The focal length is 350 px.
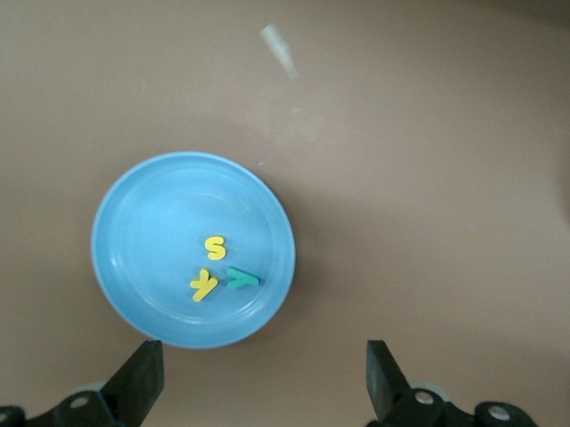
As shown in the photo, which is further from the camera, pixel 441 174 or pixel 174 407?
pixel 174 407

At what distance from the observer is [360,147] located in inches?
13.64

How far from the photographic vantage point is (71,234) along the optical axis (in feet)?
1.170

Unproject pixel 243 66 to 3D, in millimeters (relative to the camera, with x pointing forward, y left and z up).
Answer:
(331, 42, 146)

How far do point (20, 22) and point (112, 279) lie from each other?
0.256 m

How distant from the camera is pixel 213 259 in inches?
13.85

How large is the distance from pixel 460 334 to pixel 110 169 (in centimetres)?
41.5

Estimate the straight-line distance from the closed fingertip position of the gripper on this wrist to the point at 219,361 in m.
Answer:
0.251

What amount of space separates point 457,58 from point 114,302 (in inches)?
16.31

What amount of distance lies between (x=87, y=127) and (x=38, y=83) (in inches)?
2.34

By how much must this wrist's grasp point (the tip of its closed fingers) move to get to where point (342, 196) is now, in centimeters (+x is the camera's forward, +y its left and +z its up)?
(19.0, -6.6, 8.4)

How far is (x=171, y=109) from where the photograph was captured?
336 mm

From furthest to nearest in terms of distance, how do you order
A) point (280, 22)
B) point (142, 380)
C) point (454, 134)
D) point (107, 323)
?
point (107, 323), point (454, 134), point (280, 22), point (142, 380)

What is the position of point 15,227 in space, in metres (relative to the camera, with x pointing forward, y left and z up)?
(0.354, 0.282, -0.010)

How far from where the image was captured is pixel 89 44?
32.5 centimetres

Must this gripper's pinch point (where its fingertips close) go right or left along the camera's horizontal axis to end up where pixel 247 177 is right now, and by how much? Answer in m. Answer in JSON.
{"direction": "left", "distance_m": 0.028}

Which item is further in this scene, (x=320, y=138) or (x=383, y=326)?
(x=383, y=326)

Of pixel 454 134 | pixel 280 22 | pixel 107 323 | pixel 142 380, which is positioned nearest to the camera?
pixel 142 380

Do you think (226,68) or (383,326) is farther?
(383,326)

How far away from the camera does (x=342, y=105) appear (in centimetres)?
33.9

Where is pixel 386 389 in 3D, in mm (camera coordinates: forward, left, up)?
(118, -34, -59)

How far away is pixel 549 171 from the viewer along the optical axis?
354 millimetres

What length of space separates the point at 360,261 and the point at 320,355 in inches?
4.61

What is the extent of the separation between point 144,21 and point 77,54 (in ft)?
0.235

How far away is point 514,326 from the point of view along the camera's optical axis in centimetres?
38.4

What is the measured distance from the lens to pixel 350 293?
37.3cm

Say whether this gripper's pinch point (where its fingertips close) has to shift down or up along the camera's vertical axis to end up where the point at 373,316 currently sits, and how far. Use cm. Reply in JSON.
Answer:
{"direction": "down", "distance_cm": 4.6}
